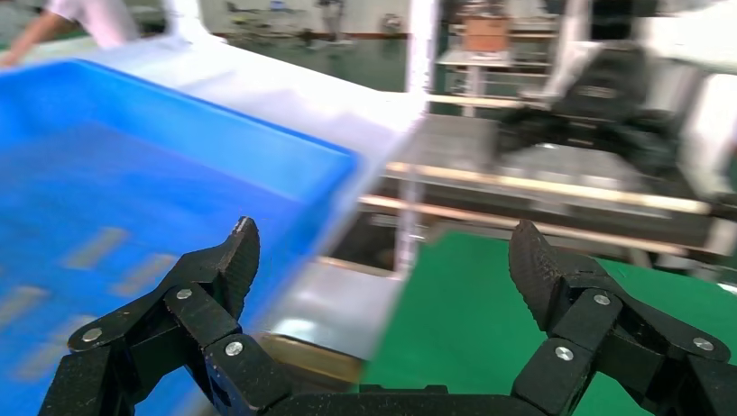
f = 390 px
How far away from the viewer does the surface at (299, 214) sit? It's about 28.0 cm away.
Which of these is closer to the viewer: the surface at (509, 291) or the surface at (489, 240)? I'd say the surface at (509, 291).
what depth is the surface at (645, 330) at Approximately 10.3 cm.
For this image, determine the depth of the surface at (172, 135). Approximately 42.9 cm.
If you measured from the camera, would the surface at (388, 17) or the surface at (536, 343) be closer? Looks like the surface at (536, 343).
